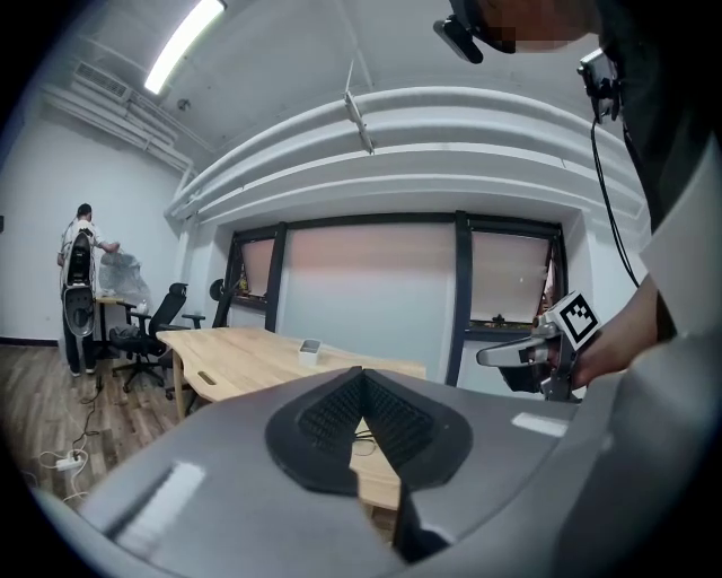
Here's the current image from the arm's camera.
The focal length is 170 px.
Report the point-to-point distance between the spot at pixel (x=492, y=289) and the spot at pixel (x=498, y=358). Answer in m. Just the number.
1.29

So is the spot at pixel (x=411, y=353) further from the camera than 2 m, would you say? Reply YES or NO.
NO

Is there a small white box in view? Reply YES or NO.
YES

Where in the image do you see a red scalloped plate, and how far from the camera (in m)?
Not in the image

